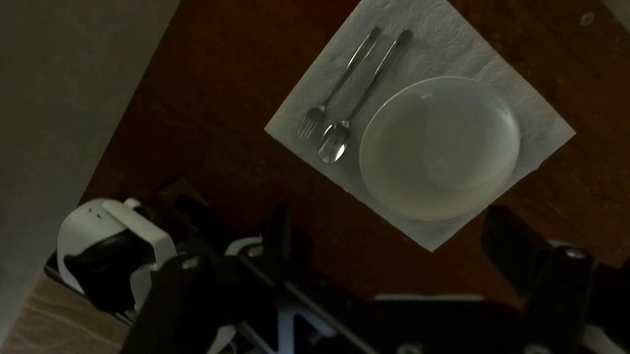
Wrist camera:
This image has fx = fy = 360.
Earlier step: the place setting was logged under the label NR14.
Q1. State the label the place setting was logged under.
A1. NR14

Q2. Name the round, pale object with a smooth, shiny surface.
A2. It is a plate.

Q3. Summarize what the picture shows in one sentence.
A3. The picture shows a simple place setting on a dark wooden-looking table, seen from above with robot gripper parts along the bottom.

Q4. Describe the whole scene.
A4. A dimly lit, dark reddish-brown table holds a pale paper mat with a plate, a fork and a spoon laid on it. Black gripper parts fill much of the bottom edge, and a white and black device sits at the lower left. A plain greyish surface shows beyond the table's edge on the left.

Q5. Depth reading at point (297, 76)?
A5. 49.2 centimeters

